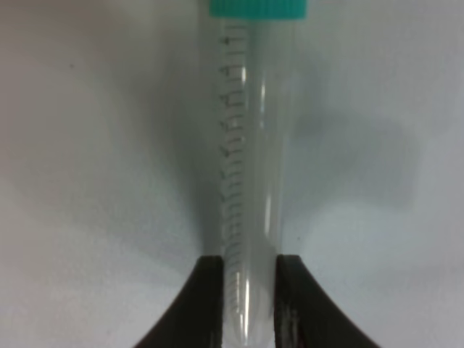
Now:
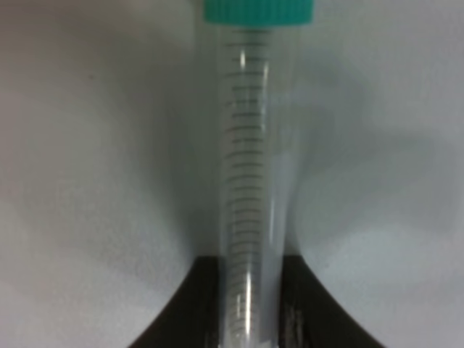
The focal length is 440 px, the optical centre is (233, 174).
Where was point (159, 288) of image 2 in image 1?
[145, 266]
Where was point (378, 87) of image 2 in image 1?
[328, 79]
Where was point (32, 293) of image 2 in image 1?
[30, 274]
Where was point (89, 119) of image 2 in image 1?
[78, 114]
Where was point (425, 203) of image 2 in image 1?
[376, 181]
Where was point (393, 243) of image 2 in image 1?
[351, 218]
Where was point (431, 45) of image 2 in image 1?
[371, 42]
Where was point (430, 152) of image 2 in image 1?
[377, 135]
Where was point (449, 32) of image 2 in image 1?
[385, 30]
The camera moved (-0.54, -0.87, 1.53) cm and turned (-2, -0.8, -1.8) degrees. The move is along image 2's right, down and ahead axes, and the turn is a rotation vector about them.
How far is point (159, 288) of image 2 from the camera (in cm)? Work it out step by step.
Match in image 1: (145, 266)
Lens distortion: small
Corrected for the turn = (145, 266) rotated by (2, 0.8, 1.8) degrees = (149, 247)
Shift in y = 247 - 288 = -41 px
Pixels from centre = 247 - 174 = 73 px
Depth = (focal length × move down - pixels from centre × move ahead) / shift = (440 × (-0.87) - 73 × 1.53) / (-41) = (-382.8 - 111.69) / (-41) = -494.49 / (-41) = 12.1 cm
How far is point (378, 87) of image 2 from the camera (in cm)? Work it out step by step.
Match in image 1: (328, 79)
Lens distortion: small
Corrected for the turn = (328, 79) rotated by (2, 0.8, 1.8) degrees = (338, 66)
Shift in x = 338 - 378 = -40 px
Pixels from centre = 338 - 233 = 105 px
Depth = (focal length × move right - pixels from centre × move ahead) / shift = (440 × (-0.54) - 105 × 1.53) / (-40) = (-237.6 - 160.65) / (-40) = -398.25 / (-40) = 10.0 cm
